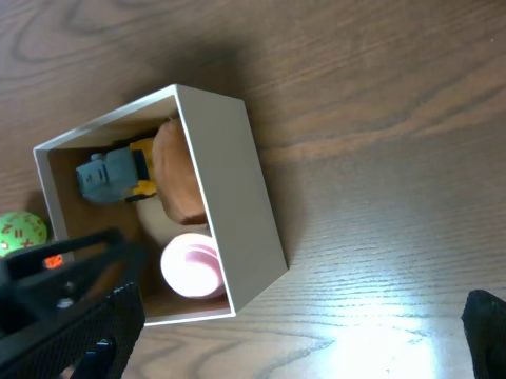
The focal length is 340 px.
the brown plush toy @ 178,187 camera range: 30.3 centimetres
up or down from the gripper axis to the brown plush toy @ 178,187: down
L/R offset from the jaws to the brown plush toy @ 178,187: 10.9 centimetres left
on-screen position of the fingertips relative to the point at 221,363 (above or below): above
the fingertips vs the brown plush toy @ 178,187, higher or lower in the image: lower
